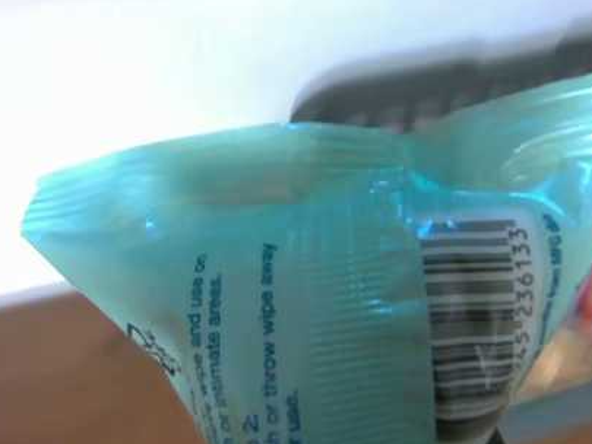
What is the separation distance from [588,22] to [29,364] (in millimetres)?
729

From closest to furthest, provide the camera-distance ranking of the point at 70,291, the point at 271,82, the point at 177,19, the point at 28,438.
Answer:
the point at 177,19
the point at 271,82
the point at 28,438
the point at 70,291

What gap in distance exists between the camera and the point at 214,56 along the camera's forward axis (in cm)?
44.6

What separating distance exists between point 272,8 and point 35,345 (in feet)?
1.531

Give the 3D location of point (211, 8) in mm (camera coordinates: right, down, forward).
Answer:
(-71, -181, 413)

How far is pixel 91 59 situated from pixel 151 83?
5.2 cm

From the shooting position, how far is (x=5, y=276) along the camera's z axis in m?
0.615

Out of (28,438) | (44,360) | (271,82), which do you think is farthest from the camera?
(44,360)

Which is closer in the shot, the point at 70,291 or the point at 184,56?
the point at 184,56

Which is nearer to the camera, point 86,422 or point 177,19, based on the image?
point 177,19

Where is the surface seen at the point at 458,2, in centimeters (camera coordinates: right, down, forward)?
(15.6, -21.0, 44.5)

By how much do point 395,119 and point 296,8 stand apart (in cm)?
14.5

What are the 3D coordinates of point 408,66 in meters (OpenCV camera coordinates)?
(0.118, -0.162, 0.489)

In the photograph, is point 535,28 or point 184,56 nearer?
point 184,56

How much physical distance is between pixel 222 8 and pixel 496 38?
0.914ft

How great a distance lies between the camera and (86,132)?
48.2 centimetres

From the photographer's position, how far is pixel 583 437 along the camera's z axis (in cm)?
43.6

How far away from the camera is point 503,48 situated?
492 mm

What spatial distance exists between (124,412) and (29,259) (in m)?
0.228

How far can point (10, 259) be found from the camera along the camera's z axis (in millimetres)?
595

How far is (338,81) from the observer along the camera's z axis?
488mm

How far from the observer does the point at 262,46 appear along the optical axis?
446 mm

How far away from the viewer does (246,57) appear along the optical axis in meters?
0.452
